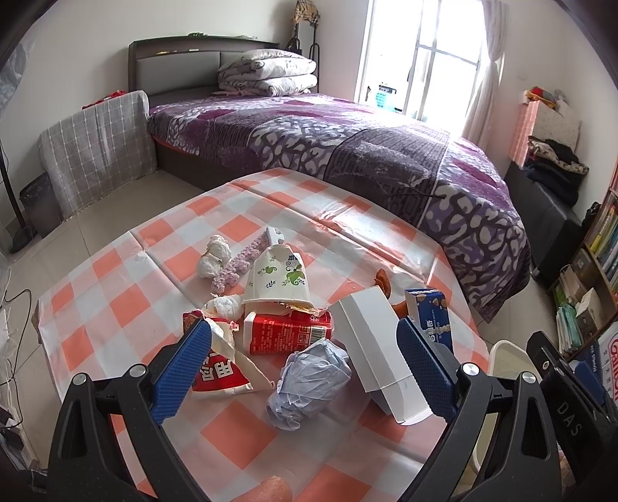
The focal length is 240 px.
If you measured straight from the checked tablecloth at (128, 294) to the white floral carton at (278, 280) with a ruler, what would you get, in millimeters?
225
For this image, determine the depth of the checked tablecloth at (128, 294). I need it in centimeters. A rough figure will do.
27
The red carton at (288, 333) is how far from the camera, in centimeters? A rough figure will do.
23
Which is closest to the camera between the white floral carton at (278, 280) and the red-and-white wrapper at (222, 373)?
red-and-white wrapper
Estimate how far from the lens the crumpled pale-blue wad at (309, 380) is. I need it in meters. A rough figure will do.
0.19
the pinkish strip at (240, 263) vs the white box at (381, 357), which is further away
pinkish strip
